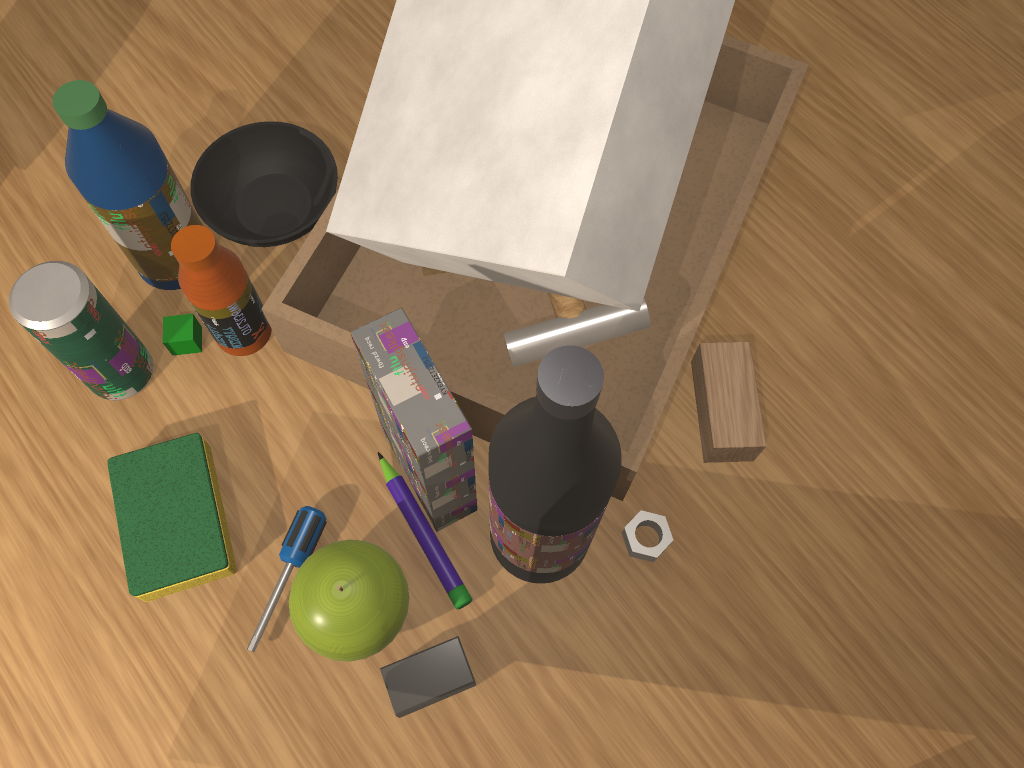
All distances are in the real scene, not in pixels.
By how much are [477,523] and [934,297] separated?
43.4 cm

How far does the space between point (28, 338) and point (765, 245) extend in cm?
62.5

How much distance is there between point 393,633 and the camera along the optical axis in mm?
612

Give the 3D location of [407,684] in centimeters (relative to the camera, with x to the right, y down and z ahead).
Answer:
(-7.1, 20.4, 61.3)

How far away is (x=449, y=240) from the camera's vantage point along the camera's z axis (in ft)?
1.912

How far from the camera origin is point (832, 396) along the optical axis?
73.4cm

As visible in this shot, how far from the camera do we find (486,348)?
74.2 cm

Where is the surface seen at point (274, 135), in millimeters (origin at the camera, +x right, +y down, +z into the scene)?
(-207, -217, 790)

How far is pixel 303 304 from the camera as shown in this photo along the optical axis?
0.714 m

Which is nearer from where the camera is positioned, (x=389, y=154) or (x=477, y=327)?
(x=389, y=154)

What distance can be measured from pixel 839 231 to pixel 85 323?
61.3 centimetres

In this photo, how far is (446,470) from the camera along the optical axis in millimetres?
567

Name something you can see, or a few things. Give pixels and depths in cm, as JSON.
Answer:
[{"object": "can", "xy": [81, 329], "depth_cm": 61.9}, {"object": "sponge", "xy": [170, 517], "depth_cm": 65.6}]

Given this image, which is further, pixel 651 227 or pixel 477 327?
pixel 477 327

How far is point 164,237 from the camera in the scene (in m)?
0.697

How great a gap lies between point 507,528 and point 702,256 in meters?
0.341

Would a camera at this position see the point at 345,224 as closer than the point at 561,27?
No

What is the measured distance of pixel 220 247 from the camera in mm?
645
